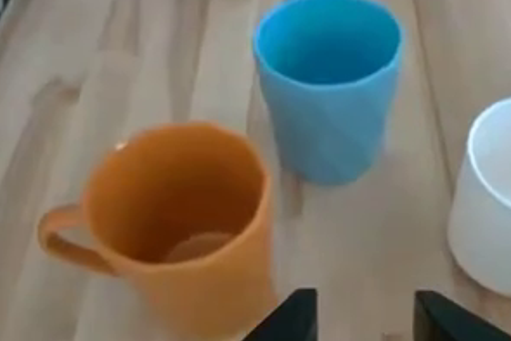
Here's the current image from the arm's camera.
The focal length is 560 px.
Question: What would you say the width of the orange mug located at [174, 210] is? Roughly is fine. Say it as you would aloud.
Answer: Four inches

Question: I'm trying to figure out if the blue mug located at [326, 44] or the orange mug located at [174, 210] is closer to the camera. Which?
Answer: The orange mug

